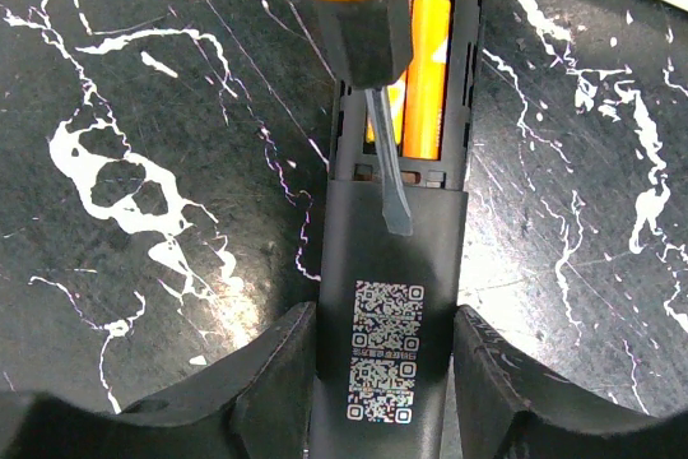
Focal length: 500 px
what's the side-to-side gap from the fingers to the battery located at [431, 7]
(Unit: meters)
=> 0.013 right
